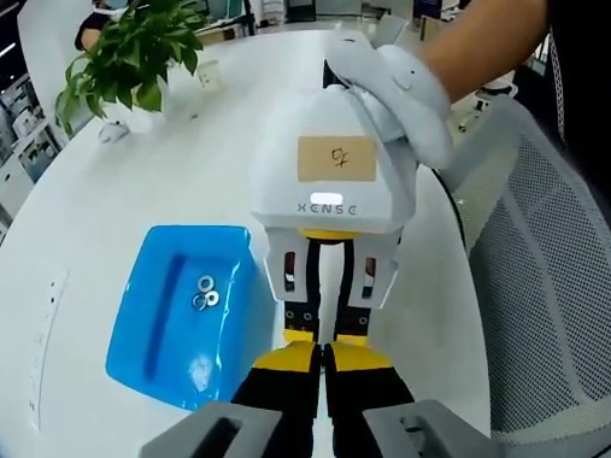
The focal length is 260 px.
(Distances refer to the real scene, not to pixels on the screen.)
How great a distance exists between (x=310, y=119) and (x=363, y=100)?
2.2 centimetres

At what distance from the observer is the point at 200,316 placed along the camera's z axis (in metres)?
0.234

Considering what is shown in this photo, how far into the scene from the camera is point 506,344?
7.93 inches

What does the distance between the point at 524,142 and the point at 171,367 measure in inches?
18.51

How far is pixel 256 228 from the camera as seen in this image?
0.988 feet

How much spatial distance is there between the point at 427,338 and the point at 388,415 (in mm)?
188

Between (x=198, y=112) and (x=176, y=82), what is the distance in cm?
40.7

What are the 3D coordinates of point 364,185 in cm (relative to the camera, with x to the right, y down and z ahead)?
(2.0, -1.5, 8.3)

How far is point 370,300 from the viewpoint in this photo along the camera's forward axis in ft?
0.510

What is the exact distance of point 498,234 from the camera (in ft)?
0.876

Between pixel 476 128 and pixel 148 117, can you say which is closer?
pixel 476 128

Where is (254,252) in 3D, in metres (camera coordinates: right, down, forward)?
(-0.057, 0.026, 0.282)

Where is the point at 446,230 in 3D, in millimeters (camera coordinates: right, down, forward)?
(171, 2, 277)

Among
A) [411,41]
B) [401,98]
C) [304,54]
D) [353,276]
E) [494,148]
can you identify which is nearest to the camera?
[401,98]

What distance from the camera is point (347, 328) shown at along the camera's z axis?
16.0 cm

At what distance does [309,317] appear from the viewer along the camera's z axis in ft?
0.534

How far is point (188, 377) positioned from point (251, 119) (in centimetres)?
45.3

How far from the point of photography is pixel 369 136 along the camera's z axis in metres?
0.081

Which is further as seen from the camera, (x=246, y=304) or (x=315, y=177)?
(x=246, y=304)

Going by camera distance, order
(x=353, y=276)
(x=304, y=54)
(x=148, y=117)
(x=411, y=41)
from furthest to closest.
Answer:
(x=411, y=41)
(x=304, y=54)
(x=148, y=117)
(x=353, y=276)

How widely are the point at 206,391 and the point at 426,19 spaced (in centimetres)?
550.0

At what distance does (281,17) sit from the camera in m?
4.357

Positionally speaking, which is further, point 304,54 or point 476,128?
point 304,54
